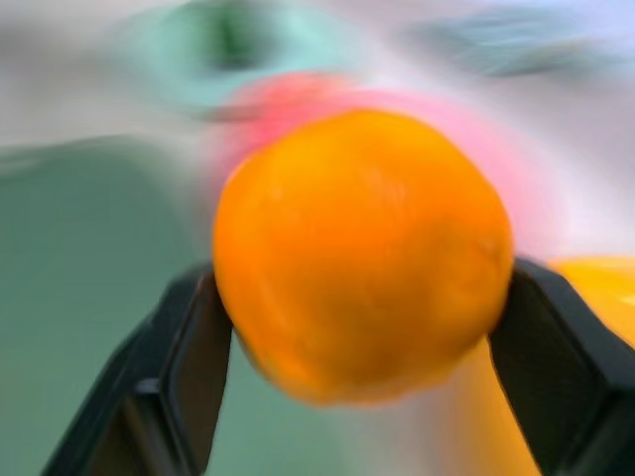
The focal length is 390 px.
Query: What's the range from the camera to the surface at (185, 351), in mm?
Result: 63 millimetres
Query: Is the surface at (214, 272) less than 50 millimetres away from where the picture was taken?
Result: no
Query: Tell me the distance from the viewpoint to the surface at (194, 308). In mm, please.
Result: 69 millimetres
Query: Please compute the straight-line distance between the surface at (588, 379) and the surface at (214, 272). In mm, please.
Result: 67 millimetres
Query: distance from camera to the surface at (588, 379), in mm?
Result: 60 millimetres
